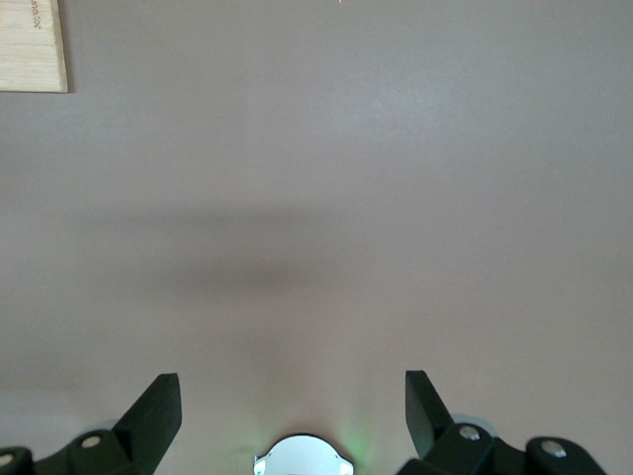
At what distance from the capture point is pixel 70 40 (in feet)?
1.898

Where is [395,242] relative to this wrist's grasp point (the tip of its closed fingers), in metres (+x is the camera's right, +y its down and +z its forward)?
(0.136, -0.053, 0.468)

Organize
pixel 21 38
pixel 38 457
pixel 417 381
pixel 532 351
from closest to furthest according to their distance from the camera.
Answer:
pixel 417 381, pixel 21 38, pixel 532 351, pixel 38 457

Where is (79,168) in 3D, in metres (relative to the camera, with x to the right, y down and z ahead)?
(-0.393, -0.115, 0.622)

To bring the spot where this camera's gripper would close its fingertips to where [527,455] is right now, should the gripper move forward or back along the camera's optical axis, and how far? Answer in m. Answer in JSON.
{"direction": "back", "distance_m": 0.065}

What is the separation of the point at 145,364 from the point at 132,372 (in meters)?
0.033

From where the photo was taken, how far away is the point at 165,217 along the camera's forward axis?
63.6 centimetres

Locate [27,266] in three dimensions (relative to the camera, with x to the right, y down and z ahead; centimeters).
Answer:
(-51.1, 4.8, 66.4)

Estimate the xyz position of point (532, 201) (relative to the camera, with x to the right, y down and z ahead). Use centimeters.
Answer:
(34.1, -6.0, 60.8)

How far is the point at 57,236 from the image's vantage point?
0.649 m

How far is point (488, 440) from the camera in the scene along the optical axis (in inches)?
3.96

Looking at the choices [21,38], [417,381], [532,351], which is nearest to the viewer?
[417,381]

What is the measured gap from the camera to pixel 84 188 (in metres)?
0.629

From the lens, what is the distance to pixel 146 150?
61.2 cm

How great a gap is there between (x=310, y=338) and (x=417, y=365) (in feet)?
0.651

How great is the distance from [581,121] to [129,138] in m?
0.704

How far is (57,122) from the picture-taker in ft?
1.991

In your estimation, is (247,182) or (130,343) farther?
(130,343)

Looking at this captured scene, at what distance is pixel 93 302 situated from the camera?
0.676 metres

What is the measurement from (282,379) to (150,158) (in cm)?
44.4

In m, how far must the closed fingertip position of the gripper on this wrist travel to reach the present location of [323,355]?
0.541

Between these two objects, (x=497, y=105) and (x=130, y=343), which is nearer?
(x=497, y=105)

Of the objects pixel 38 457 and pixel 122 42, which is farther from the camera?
pixel 38 457

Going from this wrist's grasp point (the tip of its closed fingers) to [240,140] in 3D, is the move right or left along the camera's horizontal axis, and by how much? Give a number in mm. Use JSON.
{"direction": "left", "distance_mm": 112}

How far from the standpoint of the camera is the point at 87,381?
0.714 m

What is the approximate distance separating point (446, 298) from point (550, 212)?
0.706ft

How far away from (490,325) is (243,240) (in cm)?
44.6
